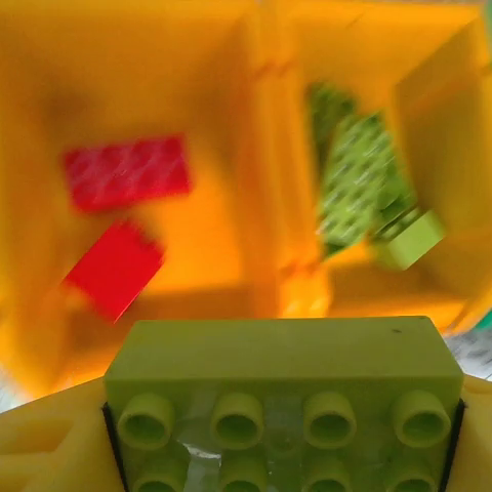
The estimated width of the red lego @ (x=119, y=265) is four centimetres.
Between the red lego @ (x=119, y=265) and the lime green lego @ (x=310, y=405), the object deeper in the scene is the red lego.
